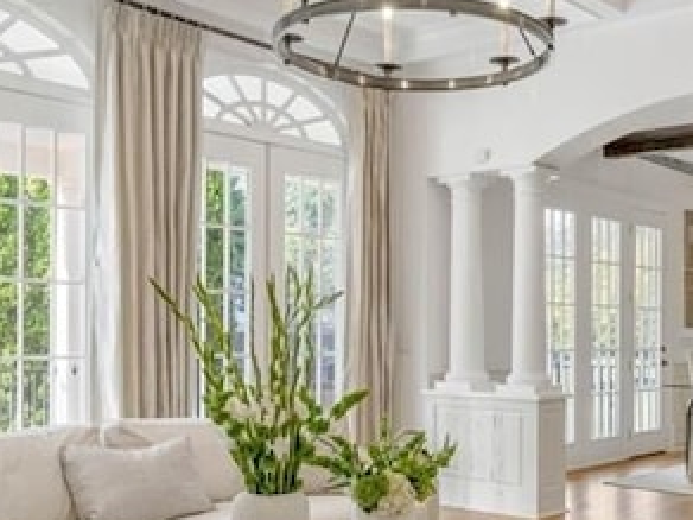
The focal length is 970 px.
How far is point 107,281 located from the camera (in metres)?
5.31

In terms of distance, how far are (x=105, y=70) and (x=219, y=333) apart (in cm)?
332

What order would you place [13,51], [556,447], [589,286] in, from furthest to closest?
[589,286] > [556,447] > [13,51]

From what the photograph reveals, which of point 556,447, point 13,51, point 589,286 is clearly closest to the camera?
point 13,51

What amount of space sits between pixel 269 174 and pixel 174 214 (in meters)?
0.97

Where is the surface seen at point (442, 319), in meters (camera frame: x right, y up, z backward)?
(0.69, -0.43, -6.94)

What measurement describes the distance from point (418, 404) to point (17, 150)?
121 inches

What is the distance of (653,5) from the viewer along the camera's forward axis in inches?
214

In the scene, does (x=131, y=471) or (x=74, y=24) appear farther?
(x=74, y=24)

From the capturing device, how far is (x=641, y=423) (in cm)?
917

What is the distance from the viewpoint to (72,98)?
5415 mm

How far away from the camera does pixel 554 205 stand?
8281mm

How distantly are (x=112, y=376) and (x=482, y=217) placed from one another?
2.93m

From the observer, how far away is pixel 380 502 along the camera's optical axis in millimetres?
2616

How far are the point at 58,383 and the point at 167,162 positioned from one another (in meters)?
1.31

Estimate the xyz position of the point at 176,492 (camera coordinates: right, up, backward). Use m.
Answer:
(-0.65, -0.91, -3.83)

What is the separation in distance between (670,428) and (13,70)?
7059 mm

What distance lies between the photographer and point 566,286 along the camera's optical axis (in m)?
8.38

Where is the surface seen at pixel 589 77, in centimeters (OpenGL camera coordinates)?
(149, 112, -592)

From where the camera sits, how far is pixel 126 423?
13.5ft

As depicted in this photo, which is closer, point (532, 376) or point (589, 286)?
point (532, 376)

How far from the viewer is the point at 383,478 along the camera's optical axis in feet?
8.59

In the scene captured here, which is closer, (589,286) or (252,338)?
(252,338)
